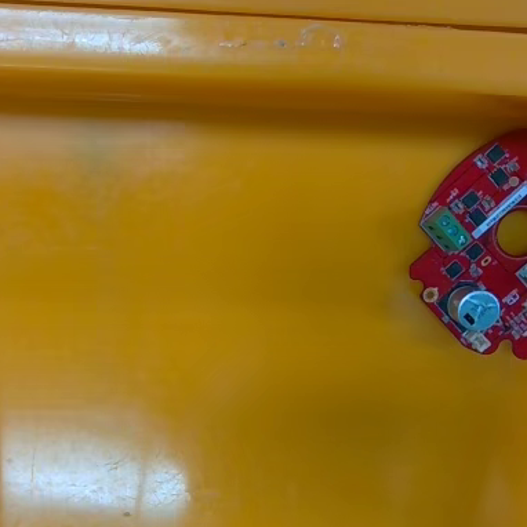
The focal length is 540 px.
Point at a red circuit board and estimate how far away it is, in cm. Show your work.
Position in the image: (495, 180)
Endpoints: (495, 140), (495, 349)
Apparent size = 349 - 140 = 209 px
True size ≈ 8.3 cm
Distance from the camera = focal length · true size / apparent size = 540 · 8.3 / 209 = 21.4 cm
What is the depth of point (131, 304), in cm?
22.7
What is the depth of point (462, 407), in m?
0.251
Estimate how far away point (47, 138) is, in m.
0.203
